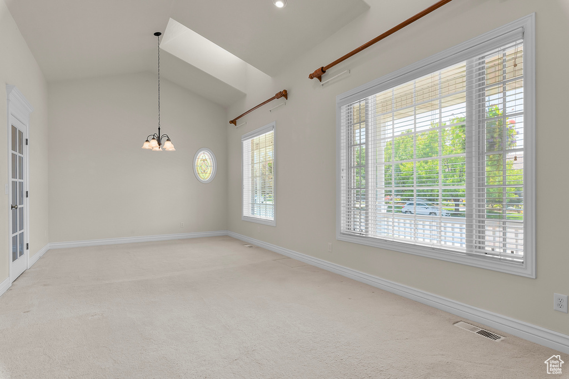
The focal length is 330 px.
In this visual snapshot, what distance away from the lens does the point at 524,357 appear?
6.91 feet

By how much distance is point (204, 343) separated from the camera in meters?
2.32

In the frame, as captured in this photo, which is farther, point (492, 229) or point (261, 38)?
point (261, 38)

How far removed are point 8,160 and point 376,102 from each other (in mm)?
4239

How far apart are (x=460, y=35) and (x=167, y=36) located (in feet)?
15.4

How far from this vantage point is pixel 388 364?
2031 millimetres

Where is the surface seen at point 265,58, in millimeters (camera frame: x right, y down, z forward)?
(-303, -2069, 5199)

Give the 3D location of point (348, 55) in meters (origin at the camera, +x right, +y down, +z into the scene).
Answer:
(0.75, -1.57, 3.86)

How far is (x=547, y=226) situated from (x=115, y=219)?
694 centimetres

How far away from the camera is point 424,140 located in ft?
10.3

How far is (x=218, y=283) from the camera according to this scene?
152 inches

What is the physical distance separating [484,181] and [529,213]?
1.32 ft

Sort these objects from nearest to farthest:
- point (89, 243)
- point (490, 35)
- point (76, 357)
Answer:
1. point (76, 357)
2. point (490, 35)
3. point (89, 243)

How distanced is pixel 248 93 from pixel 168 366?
545 centimetres

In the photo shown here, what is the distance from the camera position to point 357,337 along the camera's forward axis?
2.42 m

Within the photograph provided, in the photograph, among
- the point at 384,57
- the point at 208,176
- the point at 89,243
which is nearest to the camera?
the point at 384,57

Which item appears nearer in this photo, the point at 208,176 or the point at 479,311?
the point at 479,311

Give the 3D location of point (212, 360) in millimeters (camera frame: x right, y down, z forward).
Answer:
(-456, 1087, 2086)

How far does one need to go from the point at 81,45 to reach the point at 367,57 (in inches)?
171

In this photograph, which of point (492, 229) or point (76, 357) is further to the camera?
point (492, 229)

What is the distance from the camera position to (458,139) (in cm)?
284

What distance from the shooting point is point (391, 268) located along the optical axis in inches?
135

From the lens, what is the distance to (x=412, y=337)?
2.39 metres
